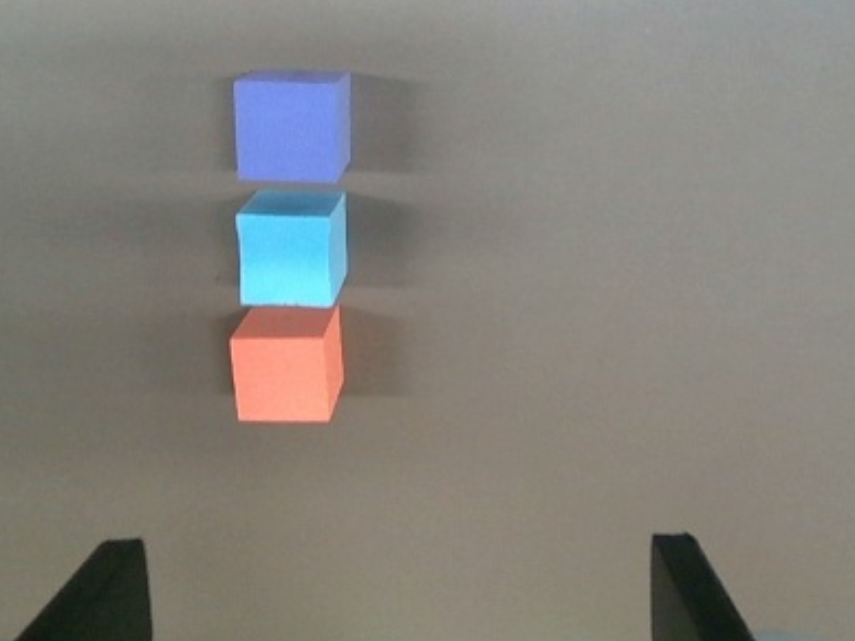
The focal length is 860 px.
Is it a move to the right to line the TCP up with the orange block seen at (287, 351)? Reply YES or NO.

NO

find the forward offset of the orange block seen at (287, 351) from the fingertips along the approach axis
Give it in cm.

38.7 cm

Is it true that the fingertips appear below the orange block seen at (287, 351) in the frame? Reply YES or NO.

YES

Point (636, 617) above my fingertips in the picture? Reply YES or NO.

NO

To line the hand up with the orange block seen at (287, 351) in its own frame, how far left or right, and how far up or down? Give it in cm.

left by 9.6 cm, down by 5.8 cm

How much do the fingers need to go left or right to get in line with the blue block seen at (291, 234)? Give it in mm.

left by 89 mm

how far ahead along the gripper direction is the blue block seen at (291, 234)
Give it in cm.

37.7 cm

